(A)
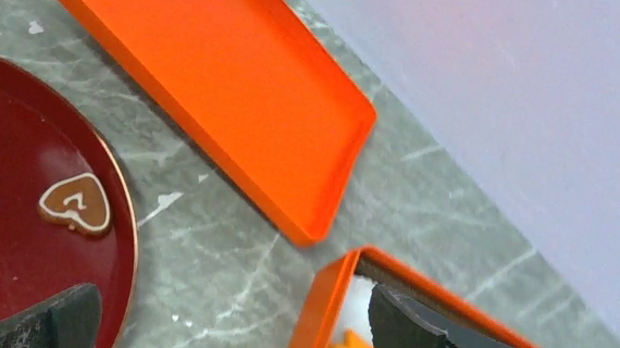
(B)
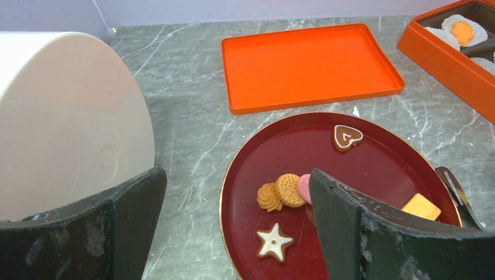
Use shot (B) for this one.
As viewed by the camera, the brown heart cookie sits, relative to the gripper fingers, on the right.
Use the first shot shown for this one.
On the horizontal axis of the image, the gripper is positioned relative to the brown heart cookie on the right.
